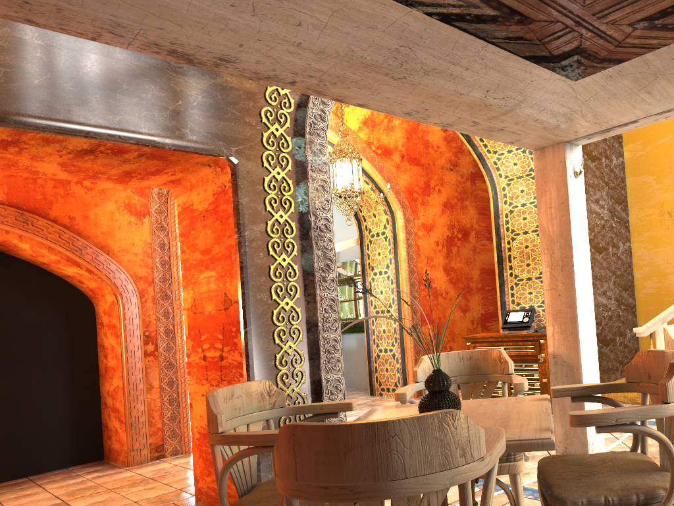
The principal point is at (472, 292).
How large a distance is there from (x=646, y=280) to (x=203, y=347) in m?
6.49

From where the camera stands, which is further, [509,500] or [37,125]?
[37,125]

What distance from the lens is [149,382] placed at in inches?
258

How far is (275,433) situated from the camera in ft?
7.67

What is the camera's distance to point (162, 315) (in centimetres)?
668

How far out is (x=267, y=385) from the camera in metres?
3.00

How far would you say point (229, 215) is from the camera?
4250 millimetres

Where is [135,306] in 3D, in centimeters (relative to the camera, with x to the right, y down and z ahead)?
(-387, 16, 646)

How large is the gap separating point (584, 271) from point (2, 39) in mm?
3720

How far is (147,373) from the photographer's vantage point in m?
6.54

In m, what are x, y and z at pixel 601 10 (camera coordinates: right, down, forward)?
(0.48, -1.10, 2.18)

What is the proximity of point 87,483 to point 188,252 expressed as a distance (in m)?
2.91

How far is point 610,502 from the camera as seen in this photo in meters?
2.22

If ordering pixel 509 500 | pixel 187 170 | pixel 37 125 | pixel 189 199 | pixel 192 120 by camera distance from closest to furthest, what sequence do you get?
pixel 509 500
pixel 37 125
pixel 192 120
pixel 187 170
pixel 189 199

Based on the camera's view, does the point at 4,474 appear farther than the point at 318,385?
Yes

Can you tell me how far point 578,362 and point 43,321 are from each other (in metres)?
6.35

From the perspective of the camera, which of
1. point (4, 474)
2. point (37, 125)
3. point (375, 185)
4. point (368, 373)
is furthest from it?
point (368, 373)

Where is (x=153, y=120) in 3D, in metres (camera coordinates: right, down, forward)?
(-2.17, -1.16, 3.78)

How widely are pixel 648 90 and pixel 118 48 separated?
132 inches

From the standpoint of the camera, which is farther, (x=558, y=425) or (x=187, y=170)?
(x=187, y=170)

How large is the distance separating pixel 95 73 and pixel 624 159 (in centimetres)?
729

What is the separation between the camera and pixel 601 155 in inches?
331

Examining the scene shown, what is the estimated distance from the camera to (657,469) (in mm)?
2473
